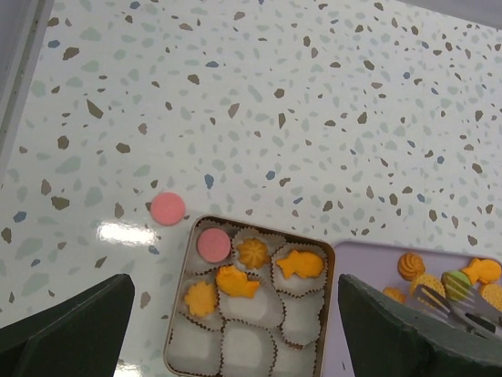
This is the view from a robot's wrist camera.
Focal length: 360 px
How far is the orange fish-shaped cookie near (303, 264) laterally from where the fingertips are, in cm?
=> Right by 7.6 centimeters.
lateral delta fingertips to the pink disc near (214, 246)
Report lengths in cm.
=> Left by 4.0 centimeters.
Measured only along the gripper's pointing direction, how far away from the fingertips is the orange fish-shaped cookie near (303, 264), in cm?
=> 19.2 centimeters.
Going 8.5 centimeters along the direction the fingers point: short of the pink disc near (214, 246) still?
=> Yes.
